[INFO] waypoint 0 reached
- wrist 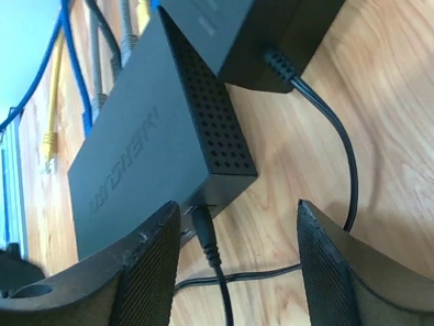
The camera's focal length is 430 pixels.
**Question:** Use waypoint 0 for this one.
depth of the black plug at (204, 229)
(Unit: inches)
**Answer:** 7

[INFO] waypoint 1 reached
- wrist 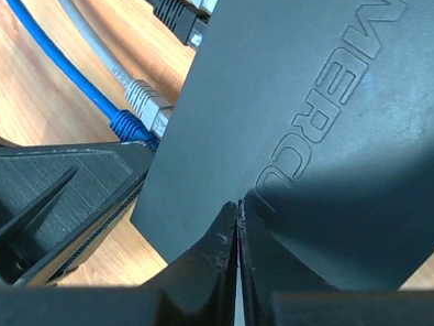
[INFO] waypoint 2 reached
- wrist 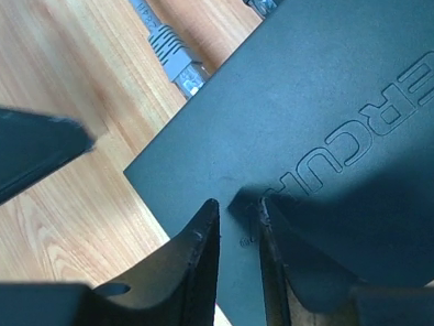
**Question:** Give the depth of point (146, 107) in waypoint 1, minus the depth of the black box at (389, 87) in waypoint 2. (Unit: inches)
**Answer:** 2

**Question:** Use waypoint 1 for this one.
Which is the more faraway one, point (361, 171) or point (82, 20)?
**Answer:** point (82, 20)

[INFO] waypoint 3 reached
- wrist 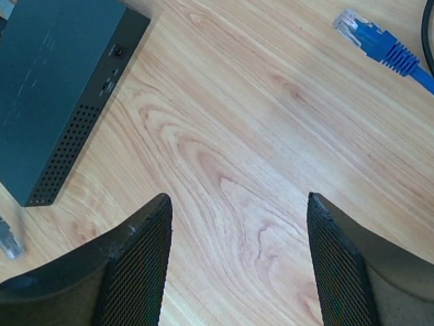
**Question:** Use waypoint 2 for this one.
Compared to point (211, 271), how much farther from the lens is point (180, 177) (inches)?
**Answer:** 2

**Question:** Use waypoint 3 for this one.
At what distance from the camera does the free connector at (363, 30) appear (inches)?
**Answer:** 8

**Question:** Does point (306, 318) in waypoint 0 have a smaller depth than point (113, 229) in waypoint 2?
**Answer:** yes

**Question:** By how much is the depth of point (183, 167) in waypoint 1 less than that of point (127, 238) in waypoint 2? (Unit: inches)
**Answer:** 2

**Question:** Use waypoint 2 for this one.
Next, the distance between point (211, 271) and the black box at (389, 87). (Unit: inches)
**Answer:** 3

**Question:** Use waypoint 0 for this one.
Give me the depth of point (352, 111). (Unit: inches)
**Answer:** 6

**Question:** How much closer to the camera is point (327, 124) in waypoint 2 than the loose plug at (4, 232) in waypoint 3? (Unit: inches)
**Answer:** 8

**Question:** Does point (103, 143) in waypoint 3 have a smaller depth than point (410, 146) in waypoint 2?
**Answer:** no

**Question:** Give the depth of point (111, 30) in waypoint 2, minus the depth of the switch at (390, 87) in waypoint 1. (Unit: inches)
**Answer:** 4

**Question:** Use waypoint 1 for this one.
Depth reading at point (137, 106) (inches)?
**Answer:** 7

